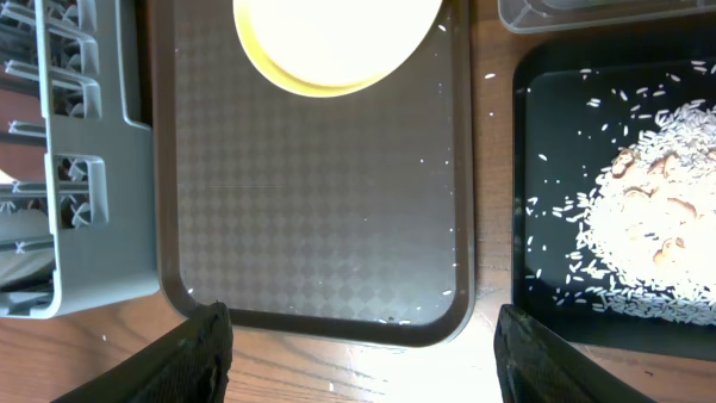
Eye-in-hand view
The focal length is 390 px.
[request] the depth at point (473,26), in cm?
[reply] approximately 28.5 centimeters
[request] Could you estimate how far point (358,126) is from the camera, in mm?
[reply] approximately 319 millimeters
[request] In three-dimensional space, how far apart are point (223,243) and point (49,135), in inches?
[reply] approximately 6.5 inches
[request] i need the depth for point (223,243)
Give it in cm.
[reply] approximately 36.9 centimeters
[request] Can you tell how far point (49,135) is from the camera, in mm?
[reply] approximately 307 millimeters
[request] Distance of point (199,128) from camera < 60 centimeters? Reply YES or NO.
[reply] YES
